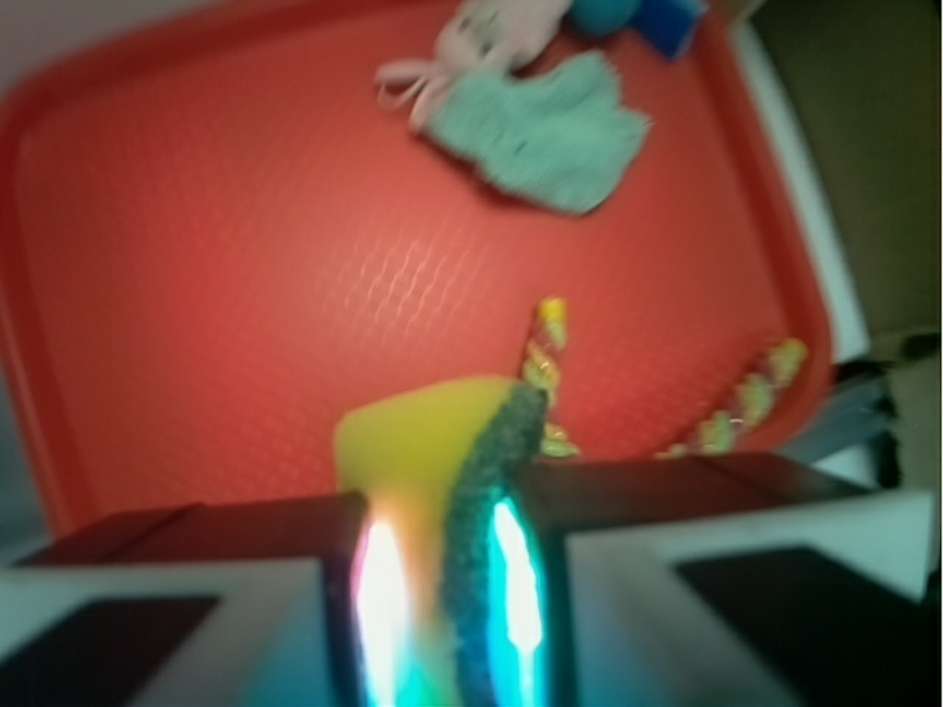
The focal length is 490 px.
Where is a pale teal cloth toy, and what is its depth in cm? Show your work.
Pixel: (551, 139)
Opposite edges: (479, 71), (622, 172)
Size in the image = sqrt((622 - 479)^2 + (172 - 71)^2) = 175 px
True size: about 8.6 cm
Distance from the camera = focal length * true size / size in the image = 490 * 8.6 / 175 = 24.1 cm
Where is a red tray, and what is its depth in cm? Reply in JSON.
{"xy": [240, 261], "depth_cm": 23.8}
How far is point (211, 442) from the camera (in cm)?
23.3
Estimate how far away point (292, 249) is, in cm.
24.1
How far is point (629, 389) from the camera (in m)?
0.253
